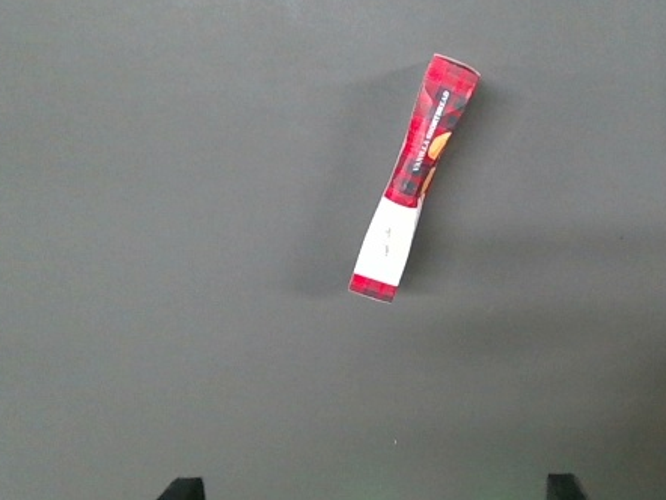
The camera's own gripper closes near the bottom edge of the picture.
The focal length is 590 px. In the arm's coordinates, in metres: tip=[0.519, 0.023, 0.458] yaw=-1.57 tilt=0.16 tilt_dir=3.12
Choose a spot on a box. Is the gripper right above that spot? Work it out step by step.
Box: pixel (412, 179)
Spot straight below the gripper: (400, 206)
Gap right in the picture ≈ 0.011 m
Gap up in the picture ≈ 0.026 m
Picture right, in the arm's axes = (cos(yaw), sin(yaw)) = (cos(-1.57), sin(-1.57)) = (0.001, -1.000)
Picture up, in the arm's axes = (-sin(yaw), cos(yaw)) = (1.000, 0.001)
Move = gap right · picture right + gap up · picture up = 0.011 · (0.001, -1.000) + 0.026 · (1.000, 0.001) = (0.026, -0.011) m
Target = tip + move = (0.519, 0.023) + (0.026, -0.011) = (0.545, 0.012) m
Distance to move = √(0.026² + (-0.011)²) = 0.028 m
Lined up (within 0.02 m)? 0.028 ≥ 0.02, so no
